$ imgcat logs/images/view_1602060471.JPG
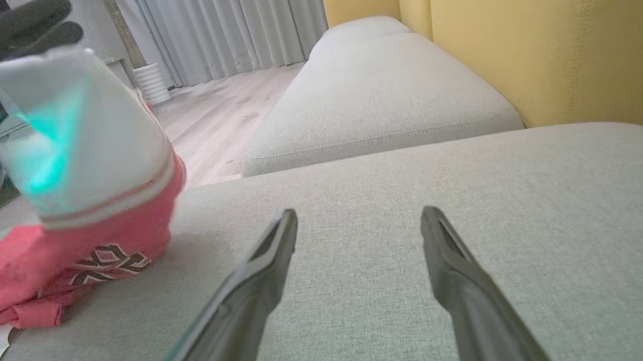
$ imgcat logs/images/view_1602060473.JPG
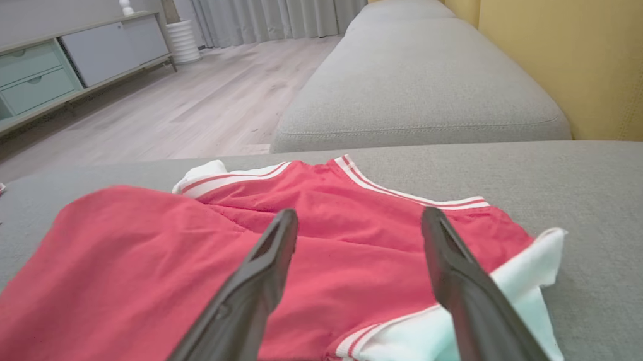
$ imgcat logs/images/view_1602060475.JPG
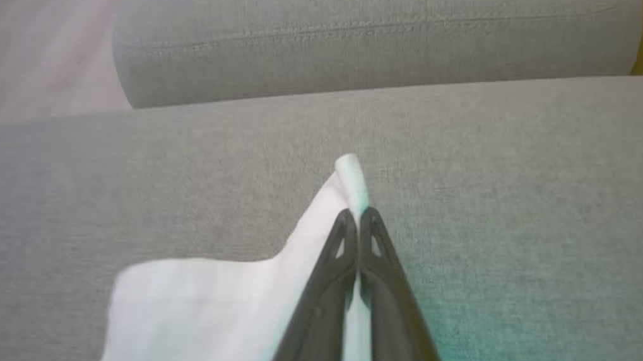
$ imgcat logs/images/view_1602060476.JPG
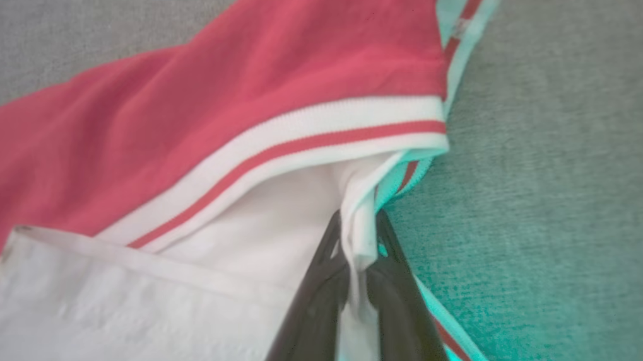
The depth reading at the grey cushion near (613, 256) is 8.1 cm.
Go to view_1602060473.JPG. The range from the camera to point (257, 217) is 27.0 cm.
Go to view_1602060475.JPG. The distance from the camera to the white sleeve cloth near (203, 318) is 12.3 cm.
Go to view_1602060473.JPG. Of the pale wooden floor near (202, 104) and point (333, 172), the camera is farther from the pale wooden floor near (202, 104).
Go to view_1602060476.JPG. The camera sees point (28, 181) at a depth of 11.8 cm.
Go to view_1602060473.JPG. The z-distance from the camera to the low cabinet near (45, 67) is 189.5 cm.
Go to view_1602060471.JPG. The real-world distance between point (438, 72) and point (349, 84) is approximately 21.2 cm.
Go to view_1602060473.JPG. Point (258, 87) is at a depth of 212.1 cm.
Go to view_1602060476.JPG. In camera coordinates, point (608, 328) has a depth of 7.9 cm.
